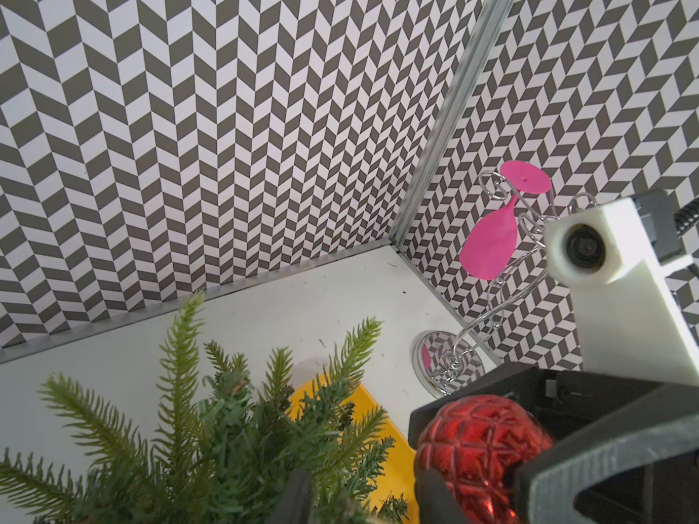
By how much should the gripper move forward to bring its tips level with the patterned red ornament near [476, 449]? 0.5 in
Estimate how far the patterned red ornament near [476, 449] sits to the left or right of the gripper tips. 1.7 in right
